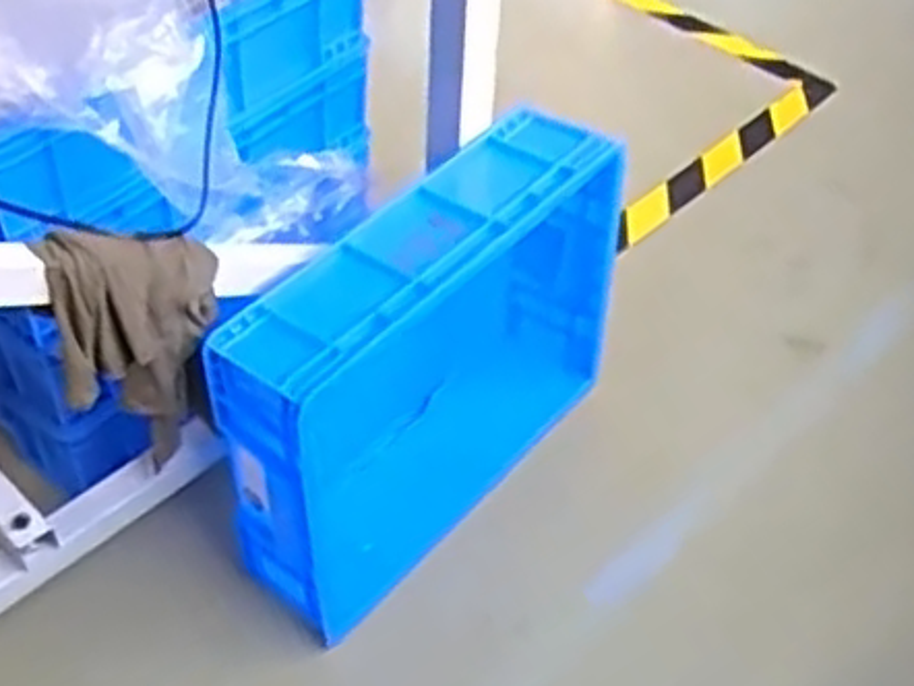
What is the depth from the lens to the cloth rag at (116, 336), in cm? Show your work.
Edge pixels: (156, 238), (156, 471)
Physical size across the line of sight: about 17.3 cm
Size in pixels = 471 - 238 = 233 px
Focal length: about 1230 px
Distance from the camera = focal length * physical size / size in pixels = 1230 * 17.3 / 233 = 91.3 cm
